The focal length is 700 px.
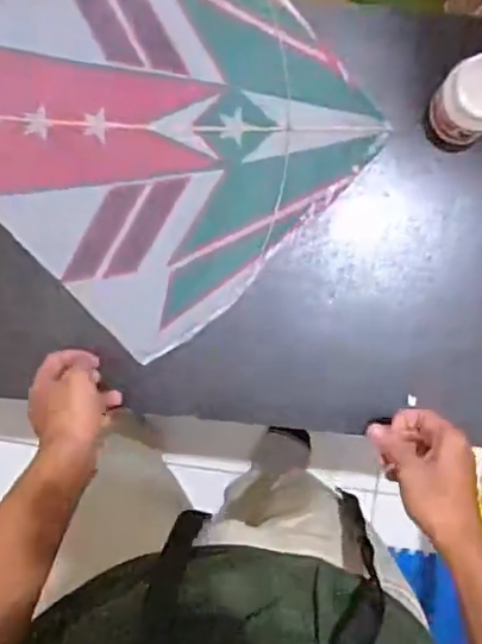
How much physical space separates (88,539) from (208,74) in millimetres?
523

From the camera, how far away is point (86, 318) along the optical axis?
0.704 m

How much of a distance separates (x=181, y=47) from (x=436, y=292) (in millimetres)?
332

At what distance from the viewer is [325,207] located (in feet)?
2.282

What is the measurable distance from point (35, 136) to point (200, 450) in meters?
0.827

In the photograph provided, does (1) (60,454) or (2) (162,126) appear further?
(2) (162,126)

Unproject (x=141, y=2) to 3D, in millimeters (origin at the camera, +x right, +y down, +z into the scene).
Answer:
(-91, -286, 696)

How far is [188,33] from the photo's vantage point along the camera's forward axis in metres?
0.696

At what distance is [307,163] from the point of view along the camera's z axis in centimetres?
69.3

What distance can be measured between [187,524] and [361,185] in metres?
0.361

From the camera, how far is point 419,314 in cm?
70.0

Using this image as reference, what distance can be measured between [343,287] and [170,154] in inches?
8.24

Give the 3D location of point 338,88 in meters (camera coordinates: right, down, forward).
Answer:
(0.091, -0.210, 0.686)

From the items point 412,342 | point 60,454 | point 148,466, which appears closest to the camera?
point 60,454

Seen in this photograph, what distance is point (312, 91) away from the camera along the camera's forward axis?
686mm

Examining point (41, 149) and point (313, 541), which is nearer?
point (313, 541)

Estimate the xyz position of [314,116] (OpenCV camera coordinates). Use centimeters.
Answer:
(6.9, -18.7, 68.8)

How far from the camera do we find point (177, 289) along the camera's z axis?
702 millimetres

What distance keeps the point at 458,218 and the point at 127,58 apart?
0.347 m

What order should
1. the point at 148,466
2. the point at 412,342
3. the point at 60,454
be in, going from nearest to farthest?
the point at 60,454 → the point at 412,342 → the point at 148,466

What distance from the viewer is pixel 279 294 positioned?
0.698m

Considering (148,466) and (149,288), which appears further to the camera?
(148,466)

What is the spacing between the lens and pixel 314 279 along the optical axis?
2.291ft
